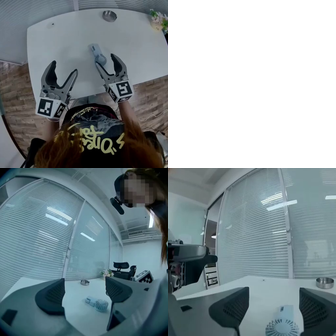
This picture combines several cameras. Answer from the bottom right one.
Tell me the distance from the viewpoint to the spot at pixel x=319, y=196. Measure in meters. No need to be exact. Answer in a sentence. Answer: From where the picture was taken, the spot at pixel x=319, y=196 is about 0.32 metres away.
For this image, is the spot at pixel x=263, y=238 less than 1 metre away from the camera? Answer: Yes
Quick one: depth of the spot at pixel x=253, y=253? Measure in meters. No need to be exact. Answer in a sentence. Answer: Measured from the camera, the spot at pixel x=253, y=253 is 0.69 metres away.
Hey, which is nearer the camera, the spot at pixel x=228, y=206 or the spot at pixel x=282, y=310? Answer in a sentence. Answer: For the spot at pixel x=228, y=206 versus the spot at pixel x=282, y=310, closer to the camera is the spot at pixel x=282, y=310.
Depth comparison between the spot at pixel x=246, y=189 and the spot at pixel x=313, y=221: which is farther? Answer in a sentence. Answer: Of the two, the spot at pixel x=246, y=189 and the spot at pixel x=313, y=221, the farther is the spot at pixel x=246, y=189.
